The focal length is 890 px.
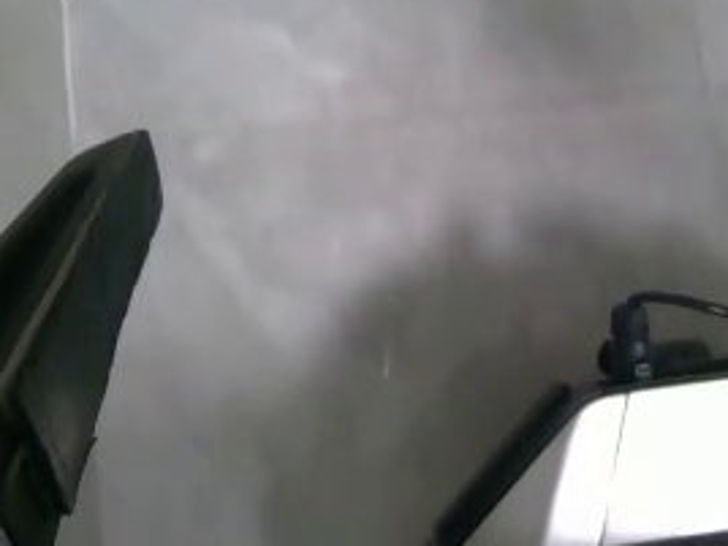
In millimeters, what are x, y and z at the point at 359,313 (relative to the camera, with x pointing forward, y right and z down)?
(761, -2, 33)

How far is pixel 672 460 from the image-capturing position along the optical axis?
1.696 ft

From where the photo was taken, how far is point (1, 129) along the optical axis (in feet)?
2.036

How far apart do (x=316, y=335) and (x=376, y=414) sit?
82 mm

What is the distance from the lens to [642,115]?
2.515ft

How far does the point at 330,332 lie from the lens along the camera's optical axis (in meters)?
0.761

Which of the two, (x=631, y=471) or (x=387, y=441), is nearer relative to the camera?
(x=631, y=471)

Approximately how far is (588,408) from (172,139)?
0.427m

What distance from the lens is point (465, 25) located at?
769 mm

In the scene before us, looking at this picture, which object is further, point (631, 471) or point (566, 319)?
point (566, 319)

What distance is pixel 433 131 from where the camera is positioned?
0.766 metres

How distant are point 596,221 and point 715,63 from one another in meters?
0.183

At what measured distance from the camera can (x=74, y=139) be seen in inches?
29.91

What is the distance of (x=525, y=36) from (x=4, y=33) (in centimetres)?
42.0

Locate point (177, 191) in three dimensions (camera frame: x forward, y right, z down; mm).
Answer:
(758, -154, -70)

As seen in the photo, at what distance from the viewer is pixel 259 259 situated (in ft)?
2.501

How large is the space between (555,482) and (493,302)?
10.22 inches

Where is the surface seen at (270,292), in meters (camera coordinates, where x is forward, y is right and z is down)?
(0.762, -0.077, 0.014)

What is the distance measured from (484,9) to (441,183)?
16.1cm

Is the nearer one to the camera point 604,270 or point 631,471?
point 631,471

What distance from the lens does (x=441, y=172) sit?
76.4 cm
